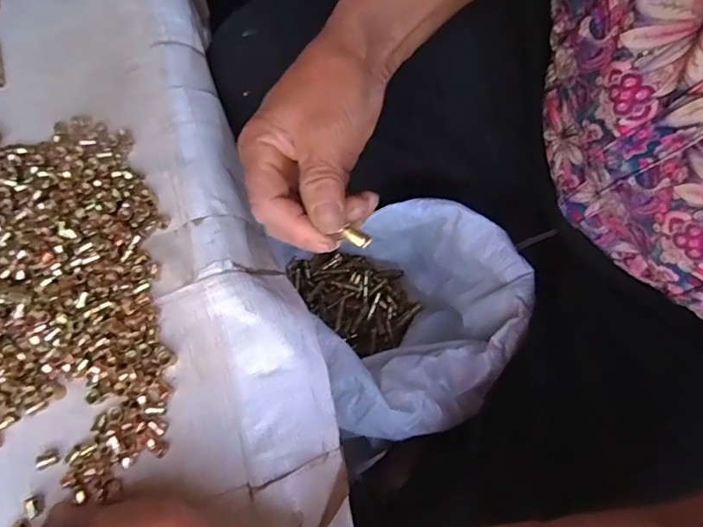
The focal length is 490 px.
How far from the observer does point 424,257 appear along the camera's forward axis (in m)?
0.60

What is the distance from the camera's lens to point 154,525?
0.754 ft

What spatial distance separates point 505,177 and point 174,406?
1.175ft

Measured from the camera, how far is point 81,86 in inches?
14.46

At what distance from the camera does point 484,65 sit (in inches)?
16.90

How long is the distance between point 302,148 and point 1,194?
229 millimetres

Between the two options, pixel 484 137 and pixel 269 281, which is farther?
pixel 484 137

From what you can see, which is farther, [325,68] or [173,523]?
[325,68]

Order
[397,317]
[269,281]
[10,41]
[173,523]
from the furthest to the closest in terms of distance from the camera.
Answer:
[397,317], [10,41], [269,281], [173,523]

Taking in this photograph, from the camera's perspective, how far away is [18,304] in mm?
311

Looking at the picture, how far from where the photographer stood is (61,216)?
12.81 inches

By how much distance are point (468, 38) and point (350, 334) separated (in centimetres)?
38.0

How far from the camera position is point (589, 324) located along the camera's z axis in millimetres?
423

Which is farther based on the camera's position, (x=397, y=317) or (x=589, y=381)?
(x=397, y=317)

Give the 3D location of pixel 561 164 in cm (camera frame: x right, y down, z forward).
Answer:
(14.7, -7.0, 36.0)

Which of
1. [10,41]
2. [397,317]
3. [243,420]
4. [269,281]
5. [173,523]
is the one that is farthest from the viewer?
[397,317]

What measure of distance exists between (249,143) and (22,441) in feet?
0.77

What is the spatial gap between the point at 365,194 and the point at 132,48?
23.6 cm

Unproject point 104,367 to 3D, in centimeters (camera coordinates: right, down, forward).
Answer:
(-15.4, 6.4, 29.9)

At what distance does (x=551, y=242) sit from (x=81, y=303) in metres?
0.43

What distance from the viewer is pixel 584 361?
411 millimetres

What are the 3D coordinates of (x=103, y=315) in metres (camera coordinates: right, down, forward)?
(-0.160, 0.034, 0.309)

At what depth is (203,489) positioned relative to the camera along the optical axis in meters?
0.29
